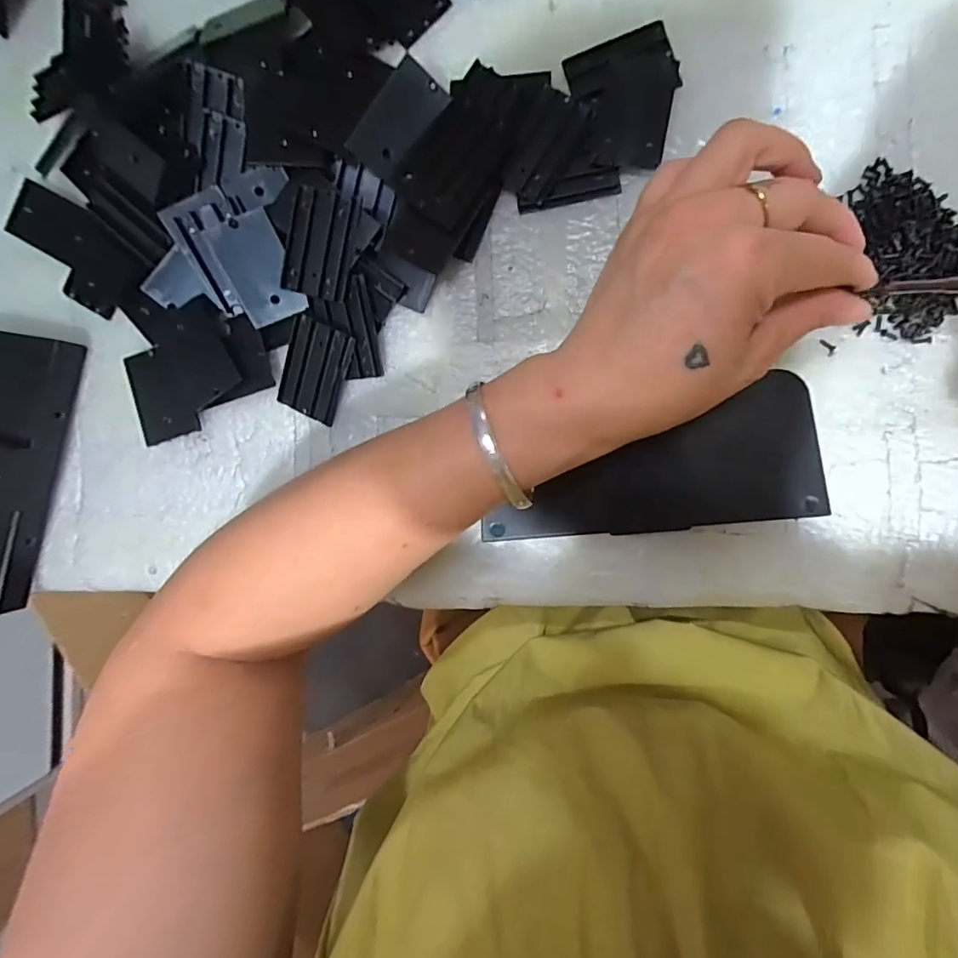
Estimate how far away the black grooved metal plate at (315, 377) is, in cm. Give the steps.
Edges: (330, 325), (302, 415)
Actual span ≈ 5.2 cm
Span in pixels = √((330 − 302)² + (415 − 325)²) = 94 px
Focal length ≈ 520 px
Distance = focal length × actual span / span in pixels = 520 × 5.2 / 94 = 28.8 cm
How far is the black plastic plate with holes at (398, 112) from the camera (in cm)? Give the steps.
Edges: (430, 74), (364, 167)
Actual span ≈ 5.8 cm
Span in pixels = √((430 − 364)² + (167 − 74)²) = 114 px
Distance = focal length × actual span / span in pixels = 520 × 5.8 / 114 = 26.5 cm
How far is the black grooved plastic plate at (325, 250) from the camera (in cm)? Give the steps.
Edges: (329, 189), (311, 298)
Actual span ≈ 5.8 cm
Span in pixels = √((329 − 311)² + (298 − 189)²) = 110 px
Distance = focal length × actual span / span in pixels = 520 × 5.8 / 110 = 27.4 cm
